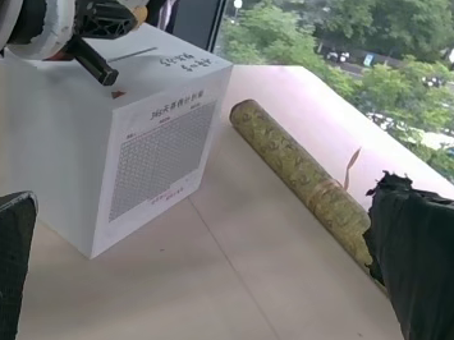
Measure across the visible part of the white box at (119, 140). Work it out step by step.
True span ≈ 18.8 cm
Edge pixels: (12, 168), (217, 116)
Span in the image = √((217 − 12)² + (168 − 116)²) = 211 px
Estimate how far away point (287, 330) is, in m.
0.397
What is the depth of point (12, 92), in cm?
40.5
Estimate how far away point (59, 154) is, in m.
0.391
